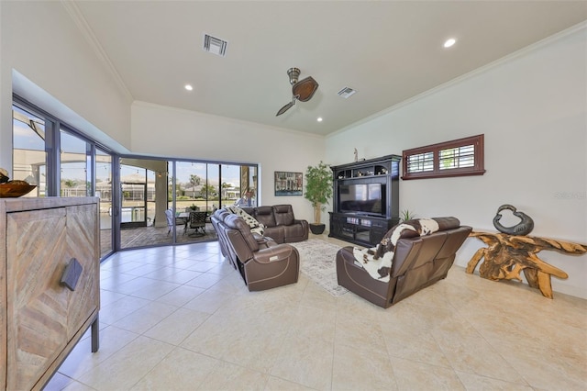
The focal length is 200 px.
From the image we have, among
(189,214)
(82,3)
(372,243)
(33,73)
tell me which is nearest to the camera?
(33,73)

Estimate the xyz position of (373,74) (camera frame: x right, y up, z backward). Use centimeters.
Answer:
(141, 212, -343)

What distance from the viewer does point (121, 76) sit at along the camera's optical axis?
3400 mm

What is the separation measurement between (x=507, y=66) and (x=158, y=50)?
5237 millimetres

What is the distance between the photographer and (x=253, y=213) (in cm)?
538

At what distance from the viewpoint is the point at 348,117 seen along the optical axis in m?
5.36

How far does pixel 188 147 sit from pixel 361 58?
431 cm

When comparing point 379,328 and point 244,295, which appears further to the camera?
point 244,295

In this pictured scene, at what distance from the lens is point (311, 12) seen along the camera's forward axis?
7.36 ft

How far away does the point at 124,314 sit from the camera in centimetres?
220

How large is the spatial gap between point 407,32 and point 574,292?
400 centimetres

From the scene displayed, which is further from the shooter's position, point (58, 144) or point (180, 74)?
point (180, 74)

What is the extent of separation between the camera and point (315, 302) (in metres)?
2.42

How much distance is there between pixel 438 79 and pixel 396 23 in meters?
1.81

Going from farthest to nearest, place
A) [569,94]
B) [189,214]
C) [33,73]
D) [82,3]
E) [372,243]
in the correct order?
[189,214], [372,243], [569,94], [82,3], [33,73]

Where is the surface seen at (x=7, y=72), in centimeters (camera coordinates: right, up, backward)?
(-218, 93, -149)

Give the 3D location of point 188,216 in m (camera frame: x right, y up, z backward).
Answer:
(-3.37, -0.66, -6.26)

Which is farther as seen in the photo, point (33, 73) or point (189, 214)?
point (189, 214)

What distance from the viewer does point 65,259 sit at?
4.19 feet

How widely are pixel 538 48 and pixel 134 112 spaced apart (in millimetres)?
7210

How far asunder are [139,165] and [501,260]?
9859 millimetres

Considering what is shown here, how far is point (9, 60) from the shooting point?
1502mm

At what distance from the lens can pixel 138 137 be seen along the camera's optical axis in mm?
4453
